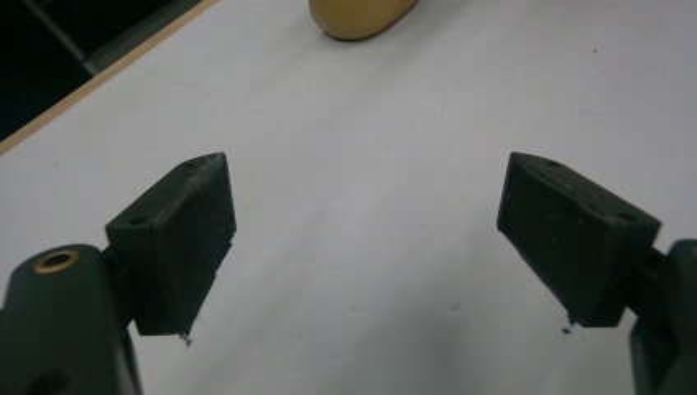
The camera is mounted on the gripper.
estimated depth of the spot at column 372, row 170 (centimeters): 17.5
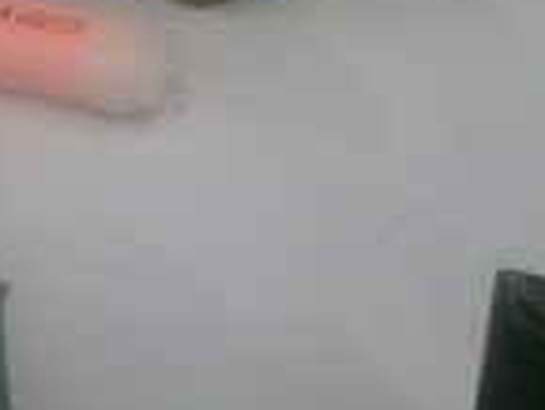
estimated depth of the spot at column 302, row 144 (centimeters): 20.1
